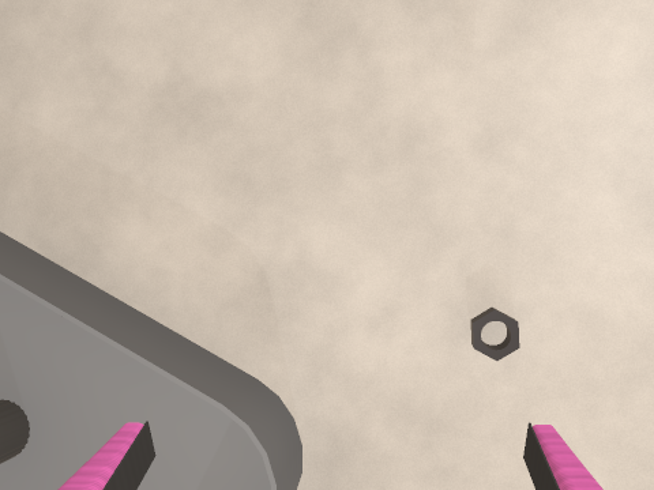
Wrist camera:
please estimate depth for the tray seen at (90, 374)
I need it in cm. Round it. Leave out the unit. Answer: 24
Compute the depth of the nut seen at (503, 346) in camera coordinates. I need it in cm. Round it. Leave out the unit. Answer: 20
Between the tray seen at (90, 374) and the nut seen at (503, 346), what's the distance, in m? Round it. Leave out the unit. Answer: 0.20
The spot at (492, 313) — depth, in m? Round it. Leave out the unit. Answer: 0.19
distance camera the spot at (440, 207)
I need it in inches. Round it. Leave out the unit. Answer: 8
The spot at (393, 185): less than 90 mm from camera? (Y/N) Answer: N
